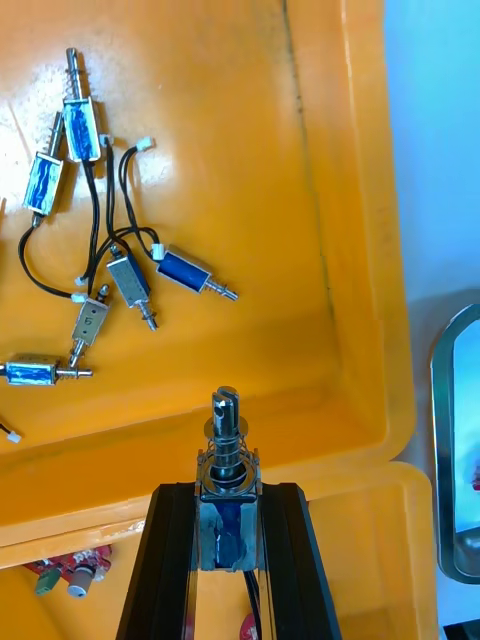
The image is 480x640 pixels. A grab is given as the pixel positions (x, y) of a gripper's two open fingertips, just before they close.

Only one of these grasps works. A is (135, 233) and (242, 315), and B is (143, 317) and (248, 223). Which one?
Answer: A

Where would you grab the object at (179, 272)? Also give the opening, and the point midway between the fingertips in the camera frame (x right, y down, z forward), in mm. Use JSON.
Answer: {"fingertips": [[177, 299], [210, 247]], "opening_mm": 38, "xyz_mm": [-22, -22, 240]}

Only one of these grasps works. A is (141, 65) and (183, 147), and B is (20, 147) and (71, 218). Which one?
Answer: B

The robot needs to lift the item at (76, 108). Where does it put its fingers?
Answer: [[24, 131], [126, 172]]

